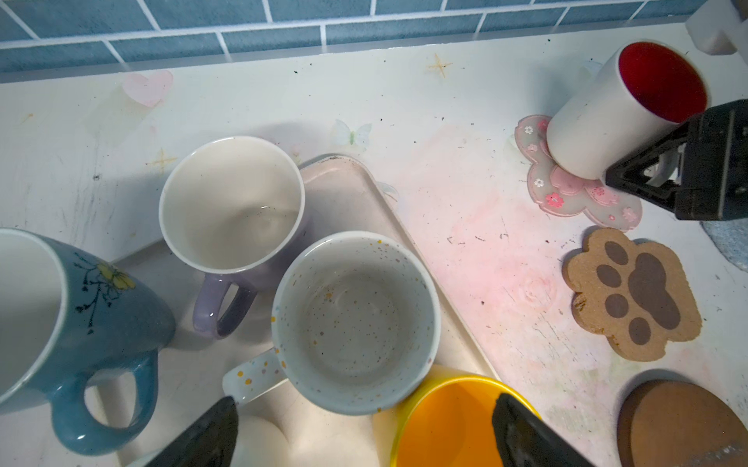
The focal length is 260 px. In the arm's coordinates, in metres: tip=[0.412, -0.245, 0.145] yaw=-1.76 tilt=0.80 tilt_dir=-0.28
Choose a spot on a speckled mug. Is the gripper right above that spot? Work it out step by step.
Speckled mug: at (355, 319)
Going straight down, the gripper lands at: (351, 367)
Error right in the picture ≈ 0.002 m
Error up in the picture ≈ 0.036 m
Picture right, in the arm's axes = (cos(yaw), sin(yaw)) = (cos(-1.76), sin(-1.76)) = (-0.188, -0.982)
Picture up, in the arm's axes = (-sin(yaw), cos(yaw)) = (0.982, -0.188)
Move = error right × picture right + error up × picture up = 0.002 × (-0.188, -0.982) + 0.036 × (0.982, -0.188) = (0.035, -0.009) m
Goal = tip + move = (0.412, -0.245) + (0.035, -0.009) = (0.447, -0.254) m
Distance to move = √(0.035² + (-0.009)²) = 0.036 m
Lined up (within 0.02 m)? 0.036 ≥ 0.02, so no
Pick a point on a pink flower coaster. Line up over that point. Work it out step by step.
Pink flower coaster: at (575, 197)
Going straight down, the gripper lands at: (351, 367)
Error right in the picture ≈ 0.235 m
Error up in the picture ≈ 0.156 m
Picture right, in the arm's axes = (cos(yaw), sin(yaw)) = (cos(-1.76), sin(-1.76)) = (-0.188, -0.982)
Picture up, in the arm's axes = (-sin(yaw), cos(yaw)) = (0.982, -0.188)
Move = error right × picture right + error up × picture up = 0.235 × (-0.188, -0.982) + 0.156 × (0.982, -0.188) = (0.109, -0.260) m
Goal = tip + move = (0.412, -0.245) + (0.109, -0.260) = (0.521, -0.505) m
Distance to move = √(0.109² + (-0.260)²) = 0.282 m
Lined up already (within 0.02 m)? 0.282 ≥ 0.02, so no
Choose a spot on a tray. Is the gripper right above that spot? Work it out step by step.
Tray: at (344, 190)
Going straight down, the gripper lands at: (351, 367)
Error right in the picture ≈ -0.011 m
Error up in the picture ≈ 0.155 m
Picture right, in the arm's axes = (cos(yaw), sin(yaw)) = (cos(-1.76), sin(-1.76)) = (-0.188, -0.982)
Picture up, in the arm's axes = (-sin(yaw), cos(yaw)) = (0.982, -0.188)
Move = error right × picture right + error up × picture up = -0.011 × (-0.188, -0.982) + 0.155 × (0.982, -0.188) = (0.154, -0.018) m
Goal = tip + move = (0.412, -0.245) + (0.154, -0.018) = (0.566, -0.263) m
Distance to move = √(0.154² + (-0.018)²) = 0.155 m
Lined up (within 0.02 m)? 0.155 ≥ 0.02, so no
